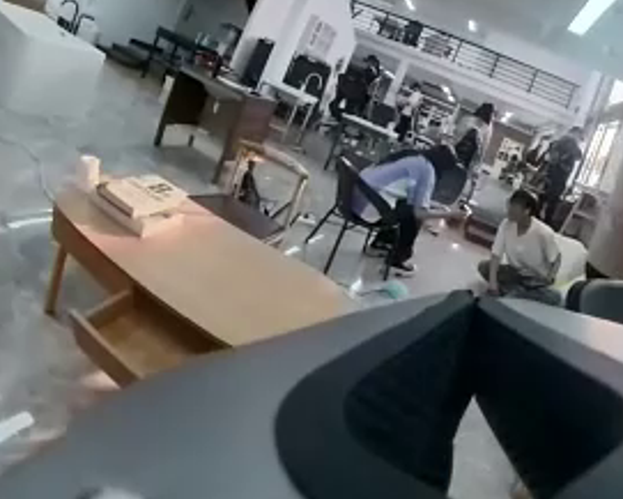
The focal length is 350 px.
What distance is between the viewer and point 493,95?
4.488m

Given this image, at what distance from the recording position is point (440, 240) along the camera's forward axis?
3.537m

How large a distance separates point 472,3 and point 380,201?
3.483 meters

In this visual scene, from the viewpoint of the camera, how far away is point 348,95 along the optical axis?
16.252ft

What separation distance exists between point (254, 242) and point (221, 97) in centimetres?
204.2

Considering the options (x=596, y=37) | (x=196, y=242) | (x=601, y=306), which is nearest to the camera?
(x=601, y=306)

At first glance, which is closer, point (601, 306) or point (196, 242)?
point (601, 306)

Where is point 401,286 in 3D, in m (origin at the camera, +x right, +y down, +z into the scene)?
(0.563, 0.256, 2.321)

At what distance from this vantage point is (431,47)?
4.634 meters

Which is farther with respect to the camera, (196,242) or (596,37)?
(596,37)

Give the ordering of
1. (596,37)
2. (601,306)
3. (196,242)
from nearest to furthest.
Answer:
(601,306), (196,242), (596,37)

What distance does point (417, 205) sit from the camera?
2.244 metres

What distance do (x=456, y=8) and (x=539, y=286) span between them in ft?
12.110

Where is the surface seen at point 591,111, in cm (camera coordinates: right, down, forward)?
(405.6, -186.3, 368.9)

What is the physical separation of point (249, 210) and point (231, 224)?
0.304 meters

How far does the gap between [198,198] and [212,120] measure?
1782 mm

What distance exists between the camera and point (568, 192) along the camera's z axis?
4250 millimetres

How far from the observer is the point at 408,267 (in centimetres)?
259.3

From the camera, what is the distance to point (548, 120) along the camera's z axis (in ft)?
13.815

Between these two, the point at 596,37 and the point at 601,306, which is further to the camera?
the point at 596,37

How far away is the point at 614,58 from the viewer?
265.1 cm

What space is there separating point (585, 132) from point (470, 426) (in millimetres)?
4854

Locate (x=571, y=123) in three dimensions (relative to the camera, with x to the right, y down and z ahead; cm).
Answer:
(384.0, -175.2, 398.8)
